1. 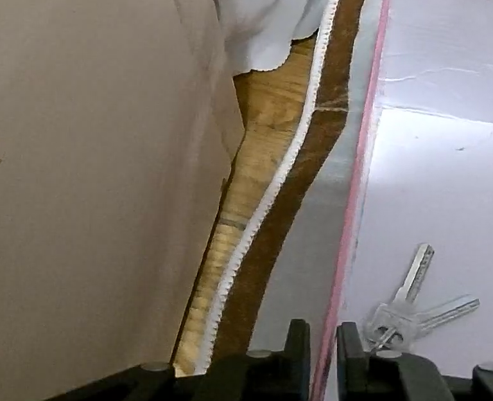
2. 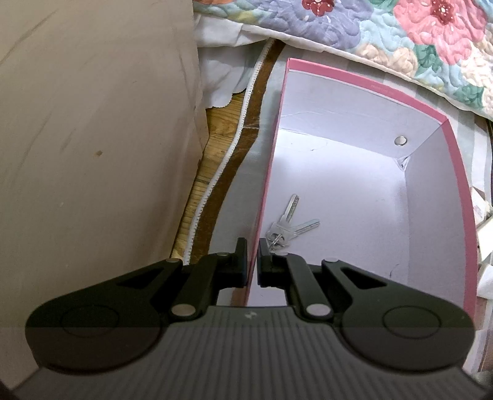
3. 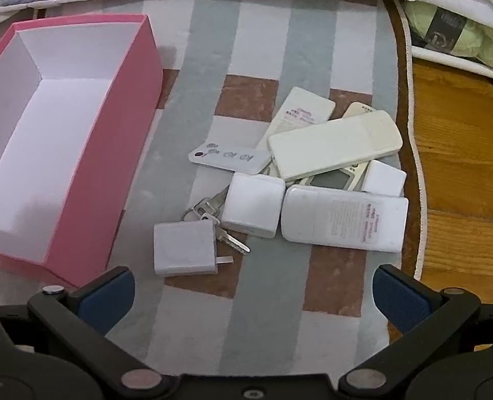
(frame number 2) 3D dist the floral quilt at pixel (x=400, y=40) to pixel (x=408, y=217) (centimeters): 23.4
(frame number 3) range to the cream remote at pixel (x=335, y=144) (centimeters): 37.6
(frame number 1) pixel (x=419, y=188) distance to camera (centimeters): 24.9
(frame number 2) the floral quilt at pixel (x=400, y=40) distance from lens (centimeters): 20.2
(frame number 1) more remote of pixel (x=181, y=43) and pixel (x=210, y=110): pixel (x=210, y=110)
